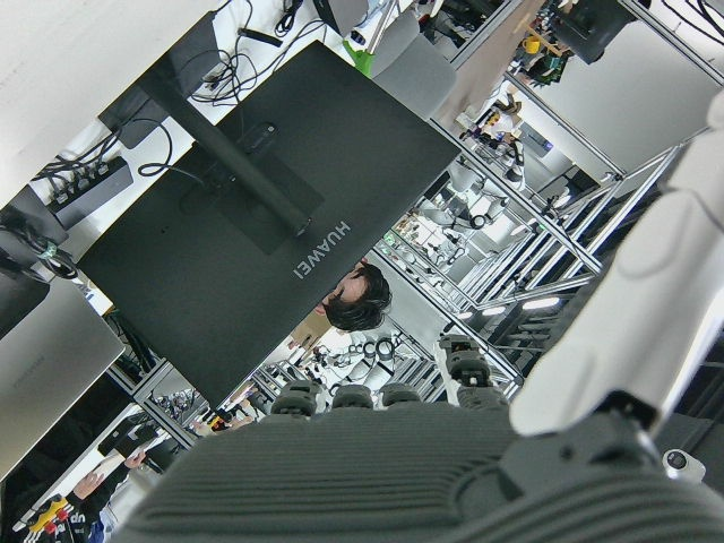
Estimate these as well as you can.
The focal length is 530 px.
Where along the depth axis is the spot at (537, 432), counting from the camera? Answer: Roughly 0.091 m from the viewpoint.
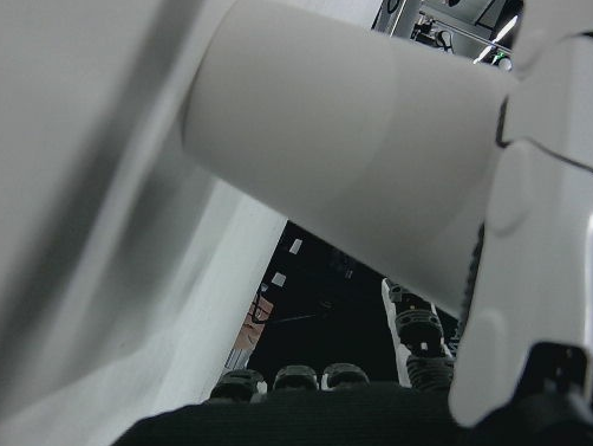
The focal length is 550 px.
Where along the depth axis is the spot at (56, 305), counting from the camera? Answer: Roughly 0.128 m from the viewpoint.
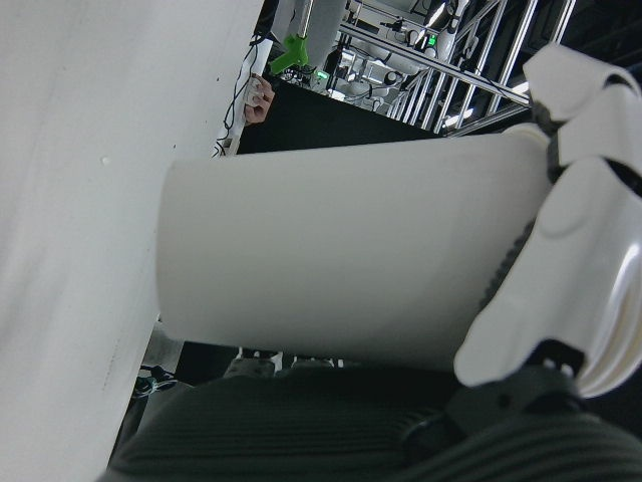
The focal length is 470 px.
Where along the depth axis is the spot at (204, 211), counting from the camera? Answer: Roughly 0.119 m from the viewpoint.
